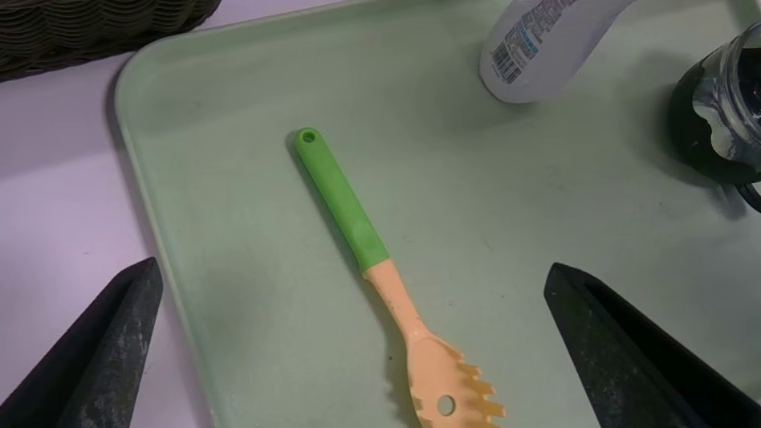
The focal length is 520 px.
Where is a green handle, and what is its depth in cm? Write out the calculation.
Position in the image: (310, 145)
Opposite edges: (302, 129), (375, 264)
Size in pixels = √((375 − 302)² + (264 − 129)²) = 153 px
Actual size ≈ 7.6 cm
Distance from the camera = focal length × actual size ÷ size in pixels = 520 × 7.6 ÷ 153 = 25.8 cm
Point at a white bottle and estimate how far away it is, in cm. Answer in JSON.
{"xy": [549, 30], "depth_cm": 23.1}
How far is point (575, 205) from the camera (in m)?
0.28
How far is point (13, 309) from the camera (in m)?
0.23
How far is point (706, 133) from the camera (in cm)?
26.7
